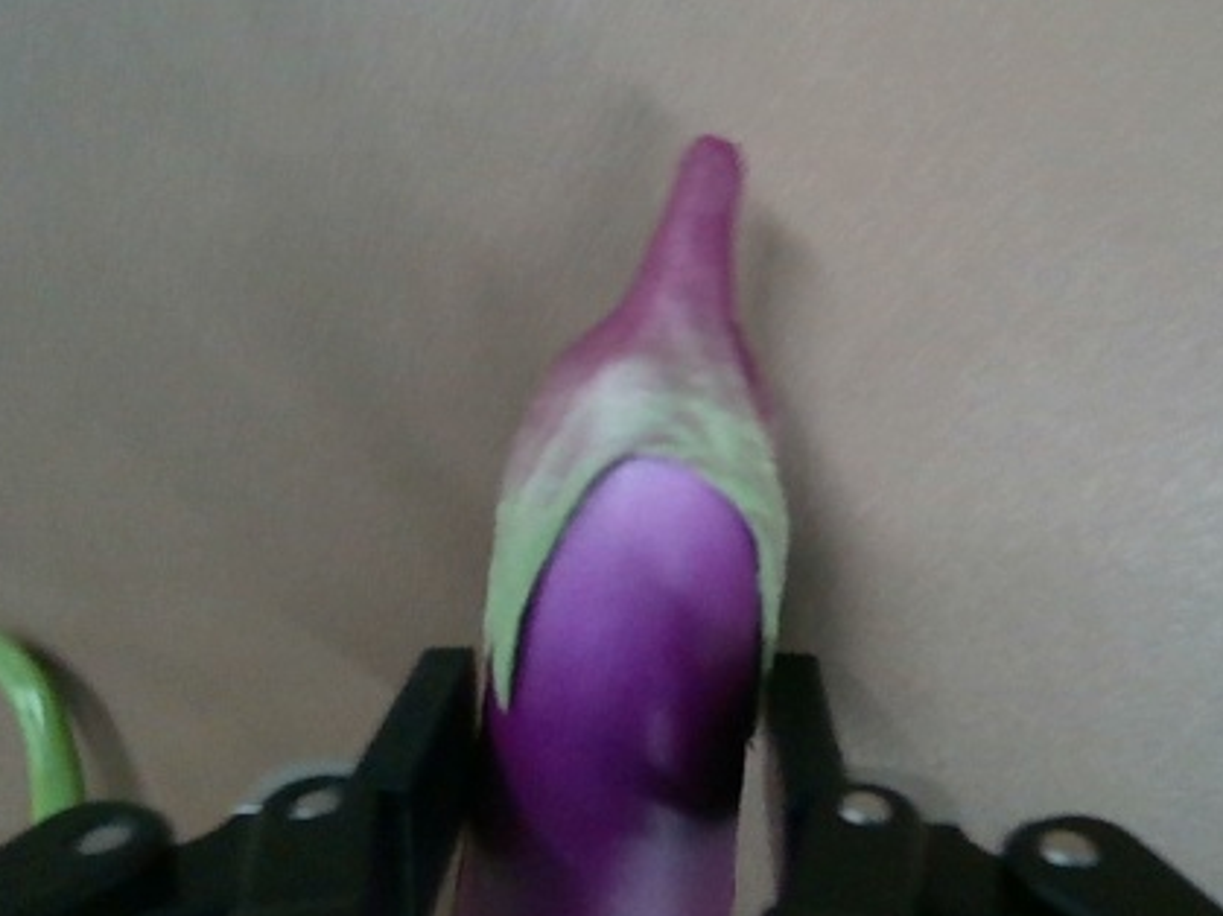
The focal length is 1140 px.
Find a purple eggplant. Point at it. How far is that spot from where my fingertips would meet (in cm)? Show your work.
Where the fingertips would meet: at (618, 758), depth ≈ 16.4 cm
Purple eggplant: at (637, 544), depth ≈ 13.0 cm
Ahead = object depth − fingertip depth = 13.0 − 16.4 = -3.4 cm
Right of the fingertips ≈ 0.4 cm
Down from the fingertips ≈ -3.8 cm
Distance = √(ahead² + right² + down²) = √((-3.4)² + 0.4² + (-3.8)²) = 5.1 cm
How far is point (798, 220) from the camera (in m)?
0.16
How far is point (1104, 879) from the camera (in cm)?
10.3
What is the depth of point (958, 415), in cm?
16.0
